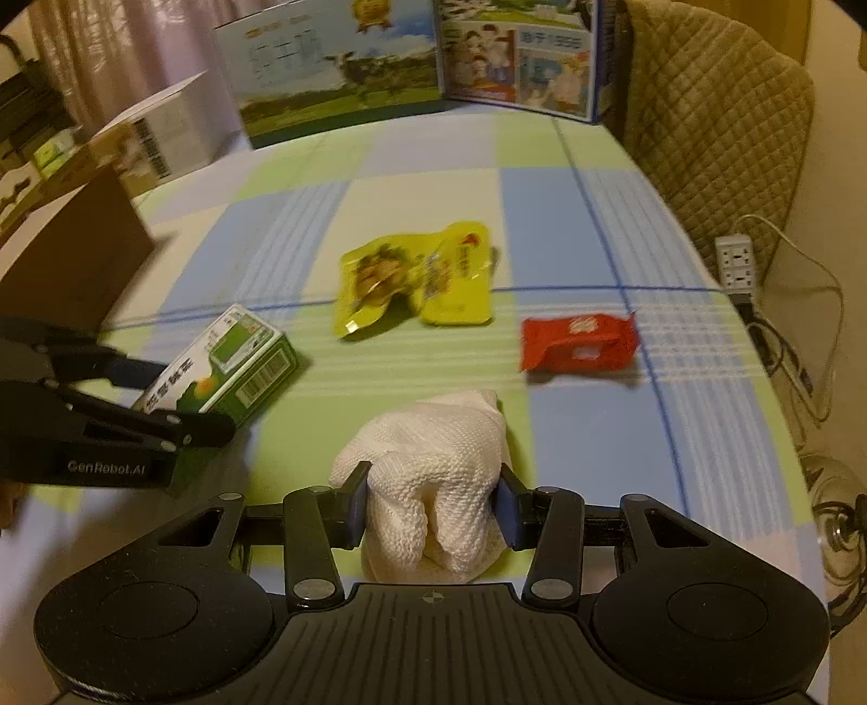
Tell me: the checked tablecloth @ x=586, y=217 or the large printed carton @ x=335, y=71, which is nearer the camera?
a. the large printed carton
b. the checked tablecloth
b.
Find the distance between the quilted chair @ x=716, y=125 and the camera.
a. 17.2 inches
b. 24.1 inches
a.
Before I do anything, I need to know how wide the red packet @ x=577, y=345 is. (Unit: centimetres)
3.2 centimetres
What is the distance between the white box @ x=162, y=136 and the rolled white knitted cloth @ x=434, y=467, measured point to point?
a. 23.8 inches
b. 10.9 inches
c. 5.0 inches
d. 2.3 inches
a.
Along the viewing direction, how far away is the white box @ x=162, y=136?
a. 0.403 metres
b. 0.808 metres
a.
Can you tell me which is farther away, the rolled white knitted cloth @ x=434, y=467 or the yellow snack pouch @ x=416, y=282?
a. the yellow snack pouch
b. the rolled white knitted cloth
a.
